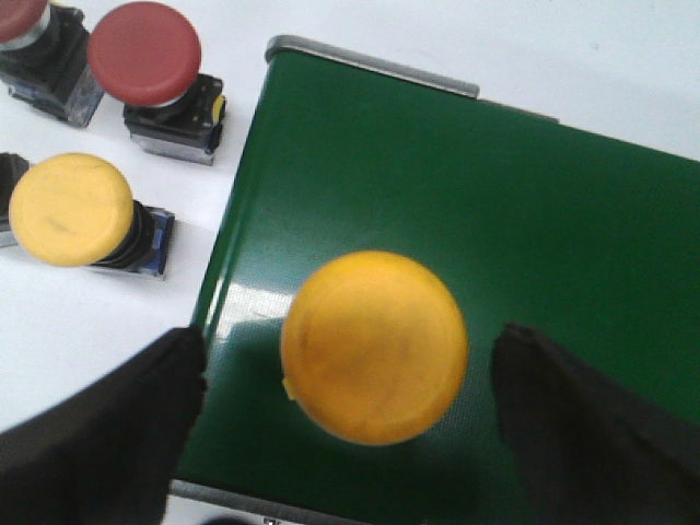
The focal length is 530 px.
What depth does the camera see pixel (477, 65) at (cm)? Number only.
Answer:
28.3
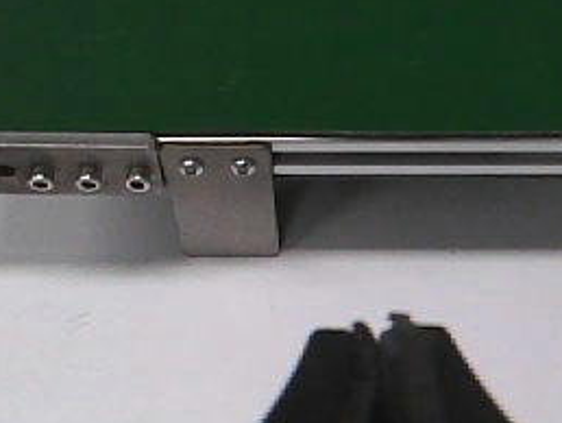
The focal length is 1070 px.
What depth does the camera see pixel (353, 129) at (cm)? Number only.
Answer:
32.0
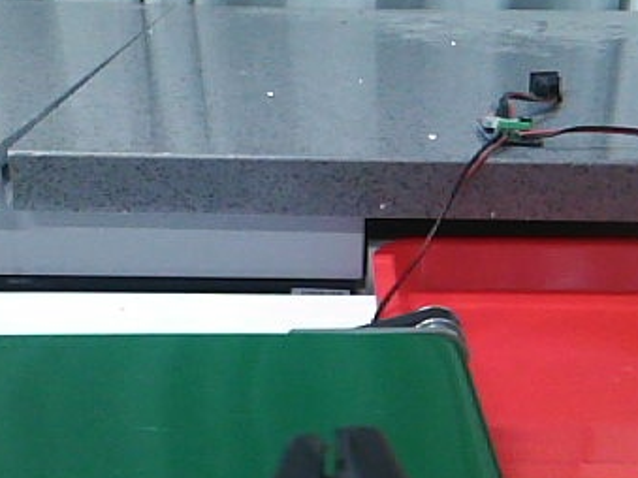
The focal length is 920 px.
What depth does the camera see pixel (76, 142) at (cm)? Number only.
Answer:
58.7
